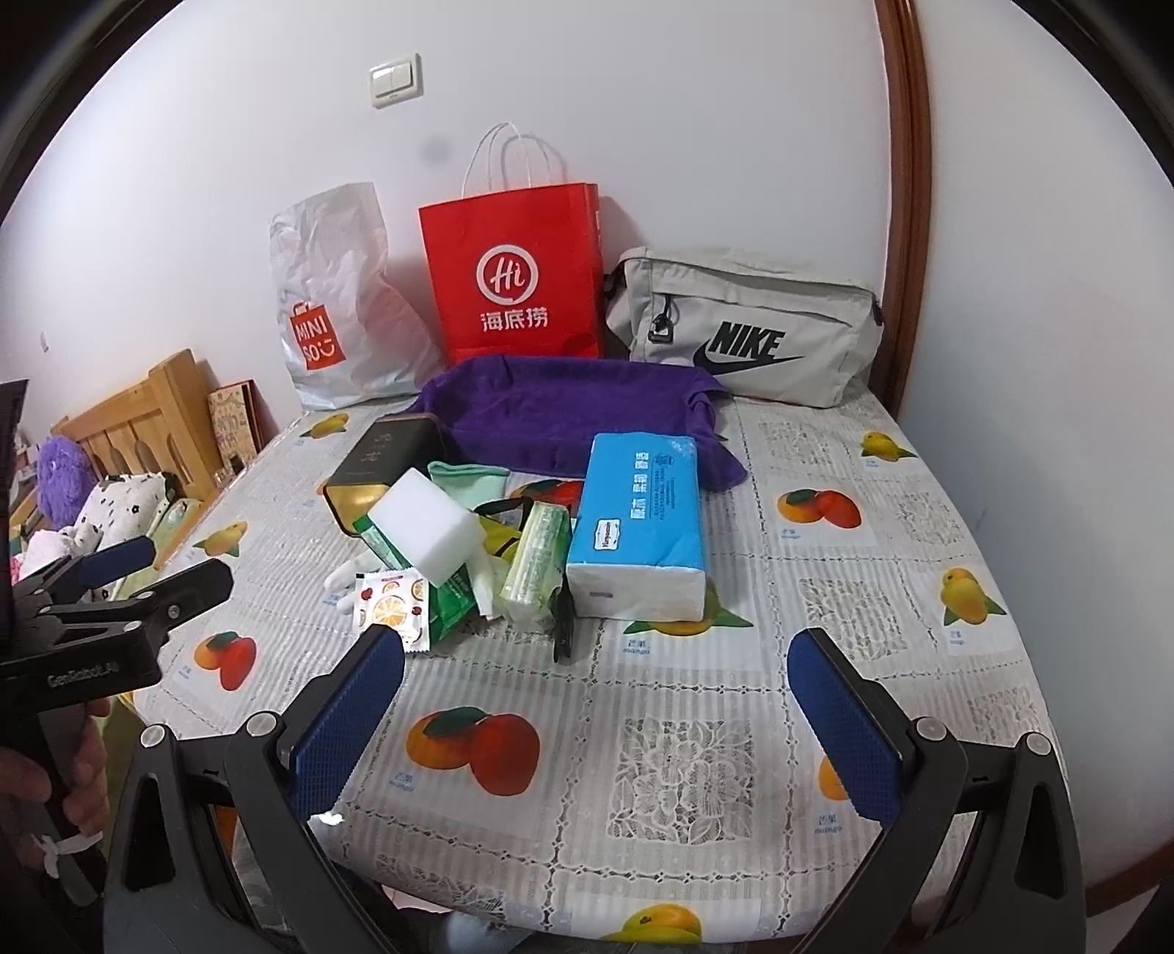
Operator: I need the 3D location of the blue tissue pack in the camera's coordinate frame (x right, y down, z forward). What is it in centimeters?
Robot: (2.6, 3.1, 28.2)
